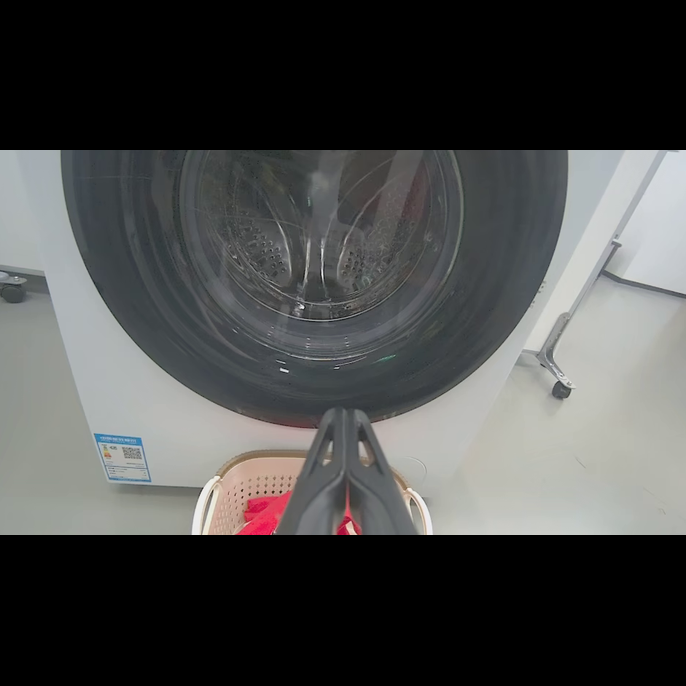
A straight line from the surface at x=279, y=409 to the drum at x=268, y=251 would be 8 in long.
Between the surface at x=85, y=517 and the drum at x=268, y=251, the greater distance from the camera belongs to the surface at x=85, y=517.
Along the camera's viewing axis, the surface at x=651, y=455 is 37 in out.
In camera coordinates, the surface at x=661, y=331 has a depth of 77 in.
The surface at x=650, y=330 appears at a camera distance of 76 in.
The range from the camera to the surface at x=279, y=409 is 18 in.
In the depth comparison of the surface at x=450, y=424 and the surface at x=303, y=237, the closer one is the surface at x=303, y=237.
